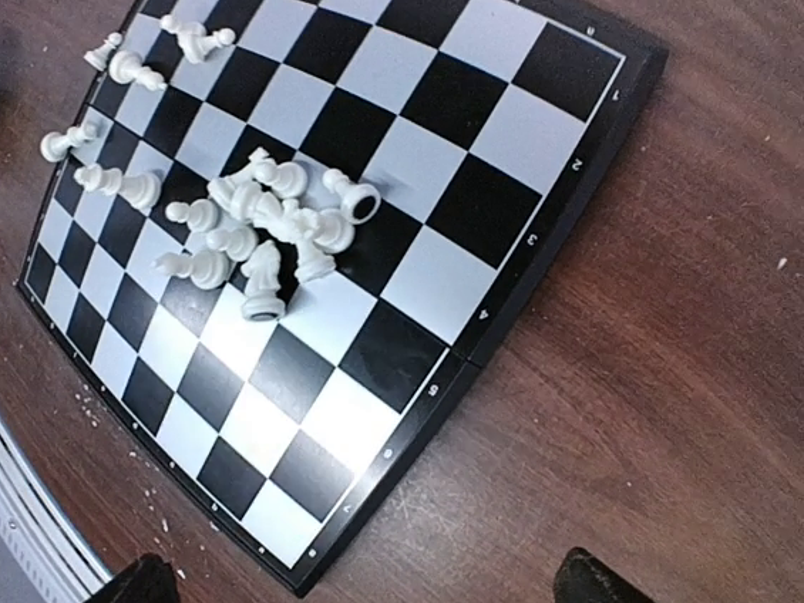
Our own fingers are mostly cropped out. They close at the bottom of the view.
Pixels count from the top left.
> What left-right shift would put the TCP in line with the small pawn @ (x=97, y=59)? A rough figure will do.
0.15 m to the left.
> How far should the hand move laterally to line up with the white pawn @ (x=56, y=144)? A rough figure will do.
0.18 m to the left.
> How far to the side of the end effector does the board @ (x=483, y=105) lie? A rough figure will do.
0.04 m to the right.
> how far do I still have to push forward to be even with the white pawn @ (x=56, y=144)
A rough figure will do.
Roughly 0.20 m.
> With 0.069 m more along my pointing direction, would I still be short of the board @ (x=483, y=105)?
Yep.
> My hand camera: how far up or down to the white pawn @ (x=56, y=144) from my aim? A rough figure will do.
0.09 m up.
